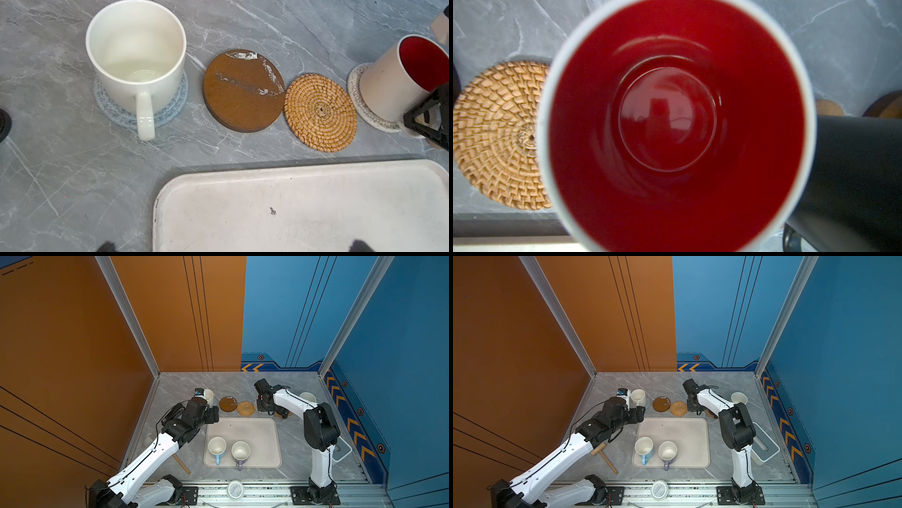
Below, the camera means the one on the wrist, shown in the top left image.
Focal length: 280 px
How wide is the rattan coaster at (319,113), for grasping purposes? 10.8 cm
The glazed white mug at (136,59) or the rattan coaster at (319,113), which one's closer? the glazed white mug
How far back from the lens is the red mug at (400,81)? 33.1 cm
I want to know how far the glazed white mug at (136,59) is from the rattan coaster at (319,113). 24.0 cm
